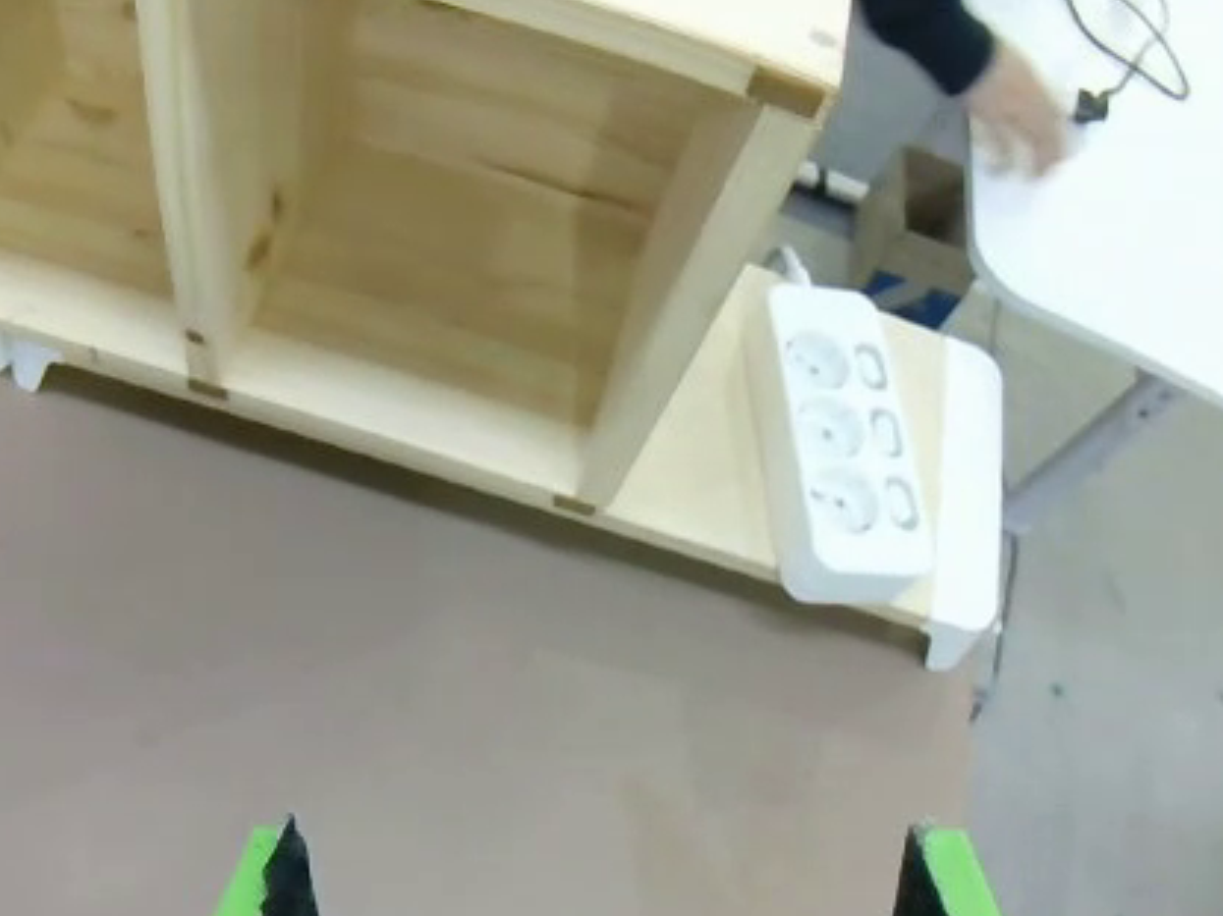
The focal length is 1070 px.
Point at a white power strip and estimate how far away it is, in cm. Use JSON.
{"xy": [850, 528], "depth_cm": 51.4}
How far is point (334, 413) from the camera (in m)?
0.504
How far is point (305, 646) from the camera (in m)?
0.527
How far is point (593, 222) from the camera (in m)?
0.581
